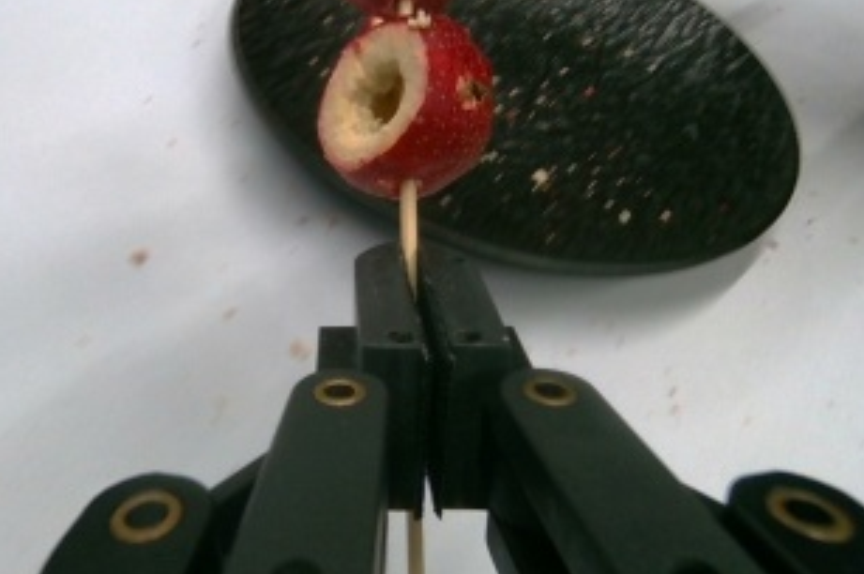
the round black plate near column 634, row 178 vs the cored red fruit near column 406, row 111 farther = The round black plate.
object width the cored red fruit near column 406, row 111 = 26 millimetres.
